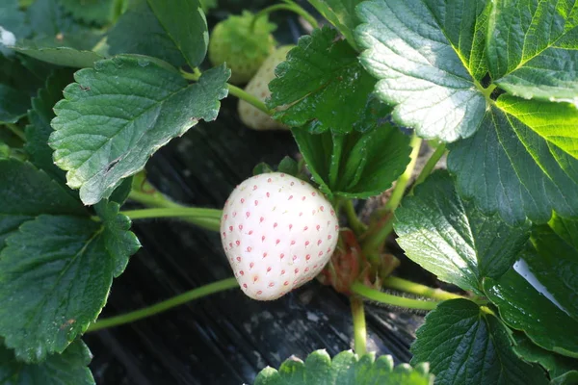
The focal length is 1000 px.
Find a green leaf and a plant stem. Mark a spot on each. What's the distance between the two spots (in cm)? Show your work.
Green leaf: at (126, 119), depth ~ 30.9 cm
Plant stem: at (164, 305), depth ~ 33.9 cm
Gap across the image ~ 6.1 cm
Depth gap = 33.9 - 30.9 = 3.0 cm
Straight-line distance = sqrt(gap across the image**2 + depth gap**2) = sqrt(6.1**2 + 3.0**2) = 6.8 cm
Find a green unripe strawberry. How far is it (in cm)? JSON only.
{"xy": [263, 93], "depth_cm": 38.0}
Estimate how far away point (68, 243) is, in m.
0.318
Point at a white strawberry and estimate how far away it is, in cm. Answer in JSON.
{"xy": [276, 234], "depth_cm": 29.3}
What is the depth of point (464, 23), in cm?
28.8
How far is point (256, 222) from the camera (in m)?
0.294
